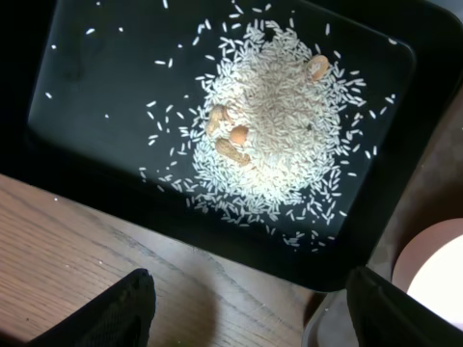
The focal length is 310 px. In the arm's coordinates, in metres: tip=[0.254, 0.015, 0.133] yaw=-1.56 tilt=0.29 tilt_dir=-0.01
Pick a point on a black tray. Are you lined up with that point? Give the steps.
Black tray: pixel (15, 115)
Spot straight below the gripper: (246, 189)
Gap right in the image: about -0.162 m
Gap up in the image: about 0.053 m
Image right, in the arm's axes = (cos(yaw), sin(yaw)) = (cos(-1.56), sin(-1.56)) = (0.011, -1.000)
Image up, in the arm's axes = (-sin(yaw), cos(yaw)) = (1.000, 0.011)
Move = gap right * image right + gap up * image up = -0.162 * (0.011, -1.000) + 0.053 * (1.000, 0.011) = (0.051, 0.163) m
Goal = tip + move = (0.254, 0.015) + (0.051, 0.163) = (0.305, 0.178) m
Distance to move = sqrt(0.051^2 + 0.163^2) = 0.171 m
Lined up (within 0.02 m)? 0.171 >= 0.02, so no
